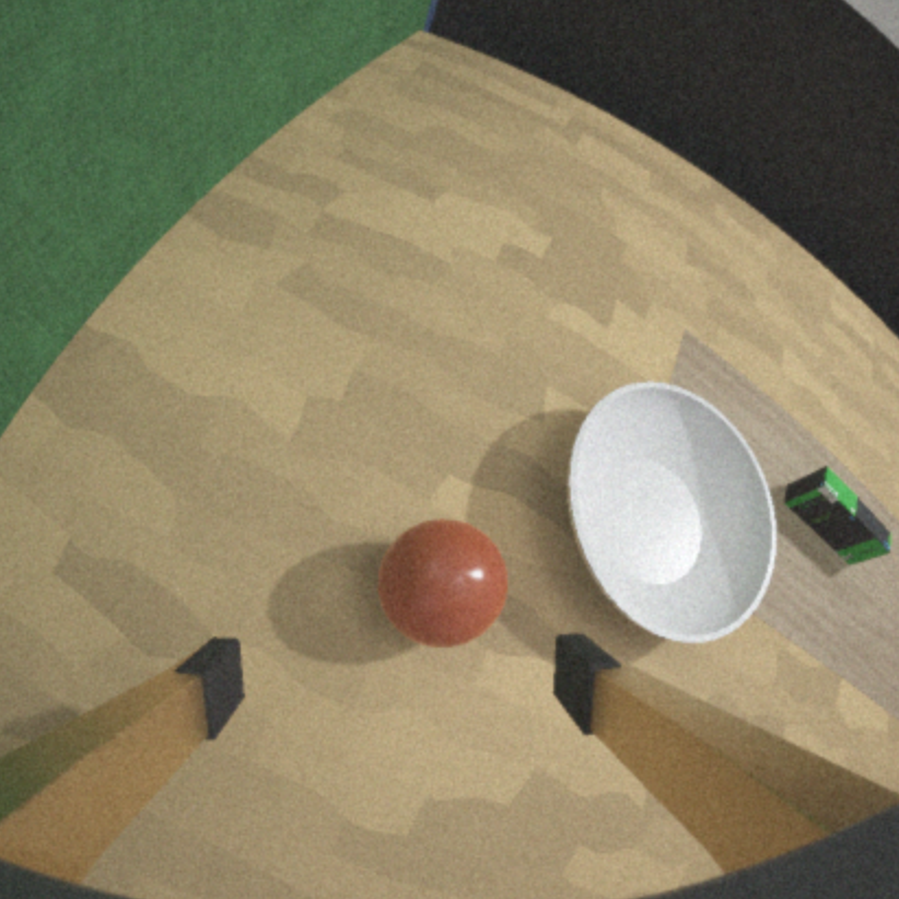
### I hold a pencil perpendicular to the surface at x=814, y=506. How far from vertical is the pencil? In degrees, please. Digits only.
90

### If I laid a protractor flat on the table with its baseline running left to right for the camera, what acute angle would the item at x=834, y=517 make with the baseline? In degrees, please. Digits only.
30

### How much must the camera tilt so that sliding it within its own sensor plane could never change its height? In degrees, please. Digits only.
27

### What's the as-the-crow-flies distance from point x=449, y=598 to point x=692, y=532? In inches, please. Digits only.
8

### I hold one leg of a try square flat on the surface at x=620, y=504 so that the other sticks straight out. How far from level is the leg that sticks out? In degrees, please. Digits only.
90

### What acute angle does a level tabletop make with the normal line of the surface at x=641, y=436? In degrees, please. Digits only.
55

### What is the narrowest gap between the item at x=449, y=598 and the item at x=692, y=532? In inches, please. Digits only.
2

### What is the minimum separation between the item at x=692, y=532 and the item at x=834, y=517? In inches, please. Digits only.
3

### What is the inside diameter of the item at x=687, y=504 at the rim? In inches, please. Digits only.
6

